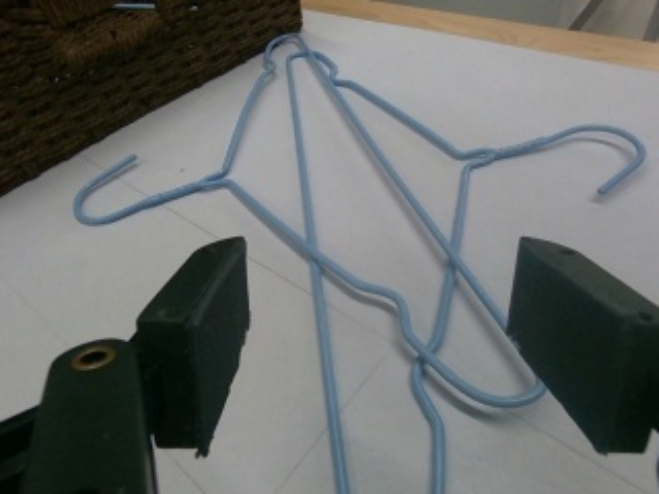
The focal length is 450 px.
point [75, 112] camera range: 32.9 cm.
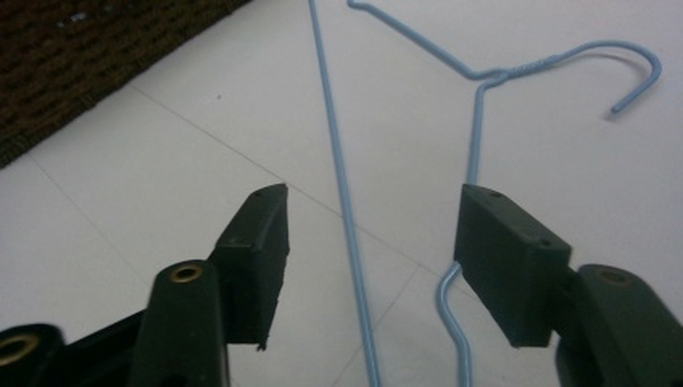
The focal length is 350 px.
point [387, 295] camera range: 16.4 cm.
